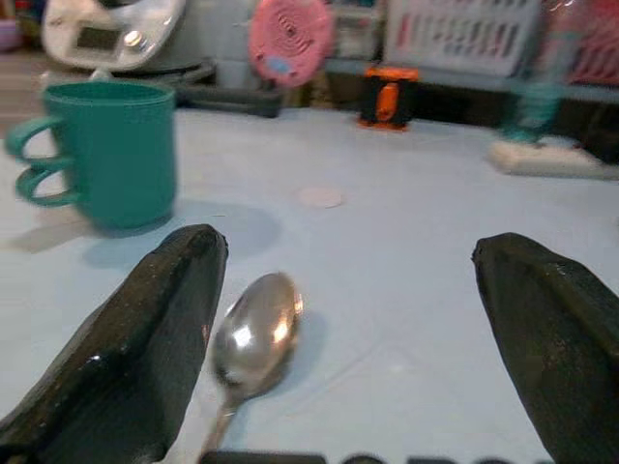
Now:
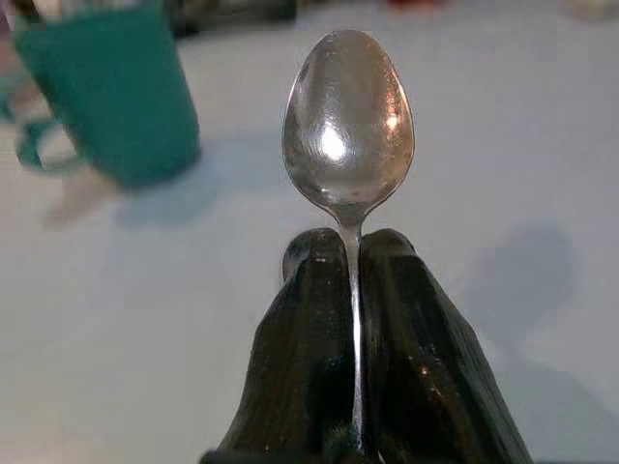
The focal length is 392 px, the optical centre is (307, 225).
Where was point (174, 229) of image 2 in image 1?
hidden
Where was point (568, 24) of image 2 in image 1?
[489, 172]
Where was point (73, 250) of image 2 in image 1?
[39, 276]
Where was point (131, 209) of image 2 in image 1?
[100, 250]
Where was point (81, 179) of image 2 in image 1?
[59, 214]
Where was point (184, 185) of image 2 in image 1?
[152, 238]
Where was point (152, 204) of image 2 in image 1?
[120, 249]
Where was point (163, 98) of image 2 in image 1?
[154, 166]
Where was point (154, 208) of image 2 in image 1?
[121, 253]
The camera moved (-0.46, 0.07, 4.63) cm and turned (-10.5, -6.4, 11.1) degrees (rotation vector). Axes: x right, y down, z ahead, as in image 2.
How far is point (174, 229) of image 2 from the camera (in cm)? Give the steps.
In image 1: hidden, so can't triangulate
Estimated depth ~ 20.8 cm
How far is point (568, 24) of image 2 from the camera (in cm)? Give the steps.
In image 1: (489, 172)
Lens distortion: small
Corrected for the turn = (489, 172) rotated by (10.5, 6.4, -11.1) degrees = (534, 47)
Disparity in x = 534 - 568 = -34 px
Pixels from centre = 534 - 307 = 227 px
Depth = (focal length * move right - pixels from centre * move ahead) / disparity = (392 * (-0.46) - 227 * 4.63) / (-34) = (-180.32 - 1051.01) / (-34) = -1231.33 / (-34) = 36.2 cm
